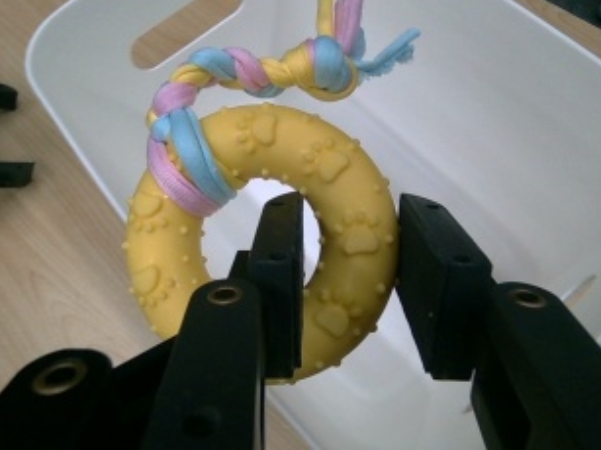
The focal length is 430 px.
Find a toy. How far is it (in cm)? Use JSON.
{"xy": [263, 141], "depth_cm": 9.5}
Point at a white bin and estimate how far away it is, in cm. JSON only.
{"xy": [502, 128], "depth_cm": 23.7}
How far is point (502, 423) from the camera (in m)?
0.067
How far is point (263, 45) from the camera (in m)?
0.312
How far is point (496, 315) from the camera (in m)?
0.068
